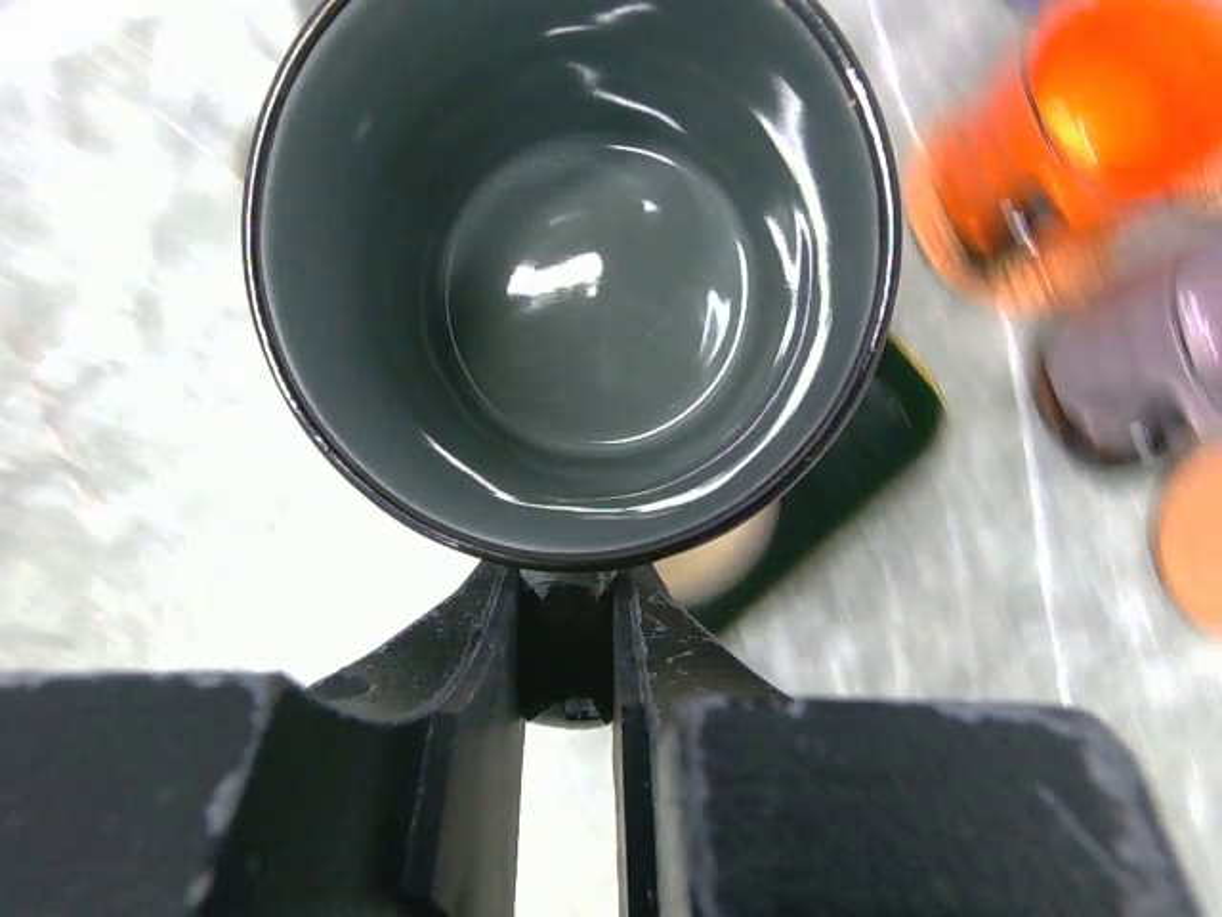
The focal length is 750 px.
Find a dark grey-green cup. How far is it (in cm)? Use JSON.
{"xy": [575, 268], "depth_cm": 13.6}
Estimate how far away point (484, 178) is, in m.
0.13
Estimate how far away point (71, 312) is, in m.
0.35
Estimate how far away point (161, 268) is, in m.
0.35
